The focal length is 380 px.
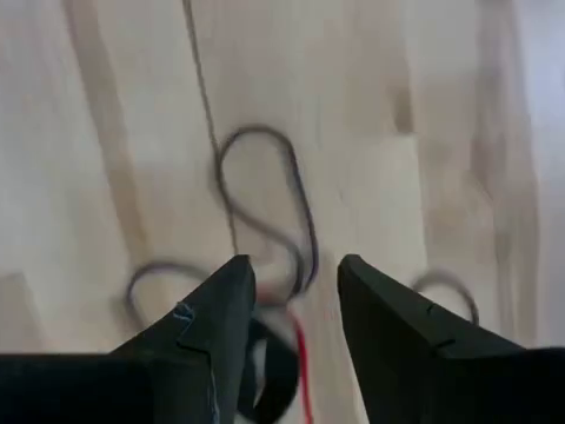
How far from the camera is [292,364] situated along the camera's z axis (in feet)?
0.572

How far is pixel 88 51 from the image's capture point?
14.0 centimetres

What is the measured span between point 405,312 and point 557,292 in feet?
0.568

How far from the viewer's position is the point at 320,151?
16.4 centimetres

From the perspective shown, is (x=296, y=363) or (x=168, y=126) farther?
(x=296, y=363)

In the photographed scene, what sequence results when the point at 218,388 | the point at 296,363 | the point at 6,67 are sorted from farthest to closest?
1. the point at 296,363
2. the point at 6,67
3. the point at 218,388

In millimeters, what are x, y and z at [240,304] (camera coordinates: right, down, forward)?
(-9, 19, 80)

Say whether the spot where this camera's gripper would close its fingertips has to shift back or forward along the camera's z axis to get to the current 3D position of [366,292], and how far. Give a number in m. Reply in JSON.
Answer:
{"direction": "back", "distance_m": 0.025}

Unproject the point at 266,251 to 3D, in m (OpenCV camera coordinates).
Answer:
(-0.007, 0.017, 0.168)

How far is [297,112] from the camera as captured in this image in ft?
0.520

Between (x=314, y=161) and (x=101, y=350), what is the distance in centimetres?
12.3

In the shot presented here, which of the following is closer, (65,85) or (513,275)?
(65,85)

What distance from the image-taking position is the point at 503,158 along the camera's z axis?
7.06 inches

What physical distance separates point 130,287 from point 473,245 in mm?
158

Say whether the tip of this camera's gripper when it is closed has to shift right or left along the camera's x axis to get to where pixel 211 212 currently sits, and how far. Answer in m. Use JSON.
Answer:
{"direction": "left", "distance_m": 0.036}

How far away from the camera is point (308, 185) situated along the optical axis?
0.166 m

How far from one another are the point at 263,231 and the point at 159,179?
48 mm

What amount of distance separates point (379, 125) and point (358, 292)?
9.8 cm

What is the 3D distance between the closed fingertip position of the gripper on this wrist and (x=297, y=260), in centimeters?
6.2

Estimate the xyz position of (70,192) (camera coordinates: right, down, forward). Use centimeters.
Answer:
(-8.5, -0.8, 14.9)

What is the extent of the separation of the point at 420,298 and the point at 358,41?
11.6 cm

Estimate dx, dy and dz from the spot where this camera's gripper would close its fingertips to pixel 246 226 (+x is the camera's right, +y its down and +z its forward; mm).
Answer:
(-21, -11, 55)

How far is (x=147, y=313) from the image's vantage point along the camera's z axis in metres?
0.164

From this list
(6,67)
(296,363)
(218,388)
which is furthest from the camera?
(296,363)

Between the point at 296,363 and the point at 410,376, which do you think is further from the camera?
the point at 296,363

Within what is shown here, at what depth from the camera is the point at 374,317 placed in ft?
0.268

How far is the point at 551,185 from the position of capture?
187 mm
